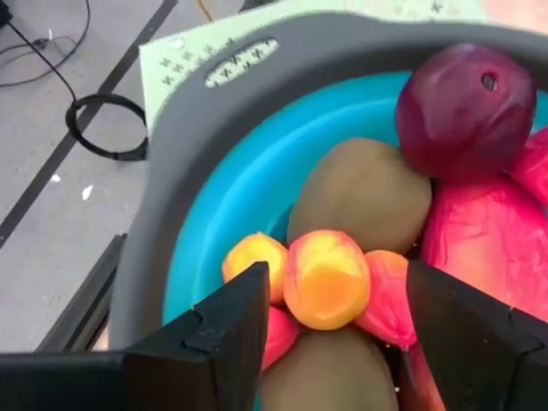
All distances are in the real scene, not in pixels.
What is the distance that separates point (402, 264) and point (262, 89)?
0.083 meters

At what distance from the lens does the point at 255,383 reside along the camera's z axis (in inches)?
3.47

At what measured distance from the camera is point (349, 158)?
14.5 cm

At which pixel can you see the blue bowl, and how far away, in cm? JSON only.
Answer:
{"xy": [196, 274], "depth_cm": 14.3}

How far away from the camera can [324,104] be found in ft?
0.504

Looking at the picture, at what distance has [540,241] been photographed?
12.3 cm

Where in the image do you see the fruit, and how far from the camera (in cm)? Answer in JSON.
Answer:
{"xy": [435, 217], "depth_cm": 14.0}

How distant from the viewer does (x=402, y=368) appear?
0.125 m

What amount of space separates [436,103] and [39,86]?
2.056 m

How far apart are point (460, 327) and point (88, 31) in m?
2.166

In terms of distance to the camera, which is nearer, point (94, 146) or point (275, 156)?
point (275, 156)

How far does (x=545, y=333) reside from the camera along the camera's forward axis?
6.0 centimetres

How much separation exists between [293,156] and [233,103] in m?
0.037

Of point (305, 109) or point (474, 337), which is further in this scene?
point (305, 109)

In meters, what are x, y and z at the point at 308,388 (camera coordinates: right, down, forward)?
(0.011, 0.058, 0.115)

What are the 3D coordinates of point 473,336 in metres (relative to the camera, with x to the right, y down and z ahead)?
(0.039, 0.025, 0.068)

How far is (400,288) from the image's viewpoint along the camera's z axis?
126mm

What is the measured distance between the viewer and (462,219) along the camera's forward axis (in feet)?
0.432

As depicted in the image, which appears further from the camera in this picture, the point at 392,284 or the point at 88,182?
the point at 88,182
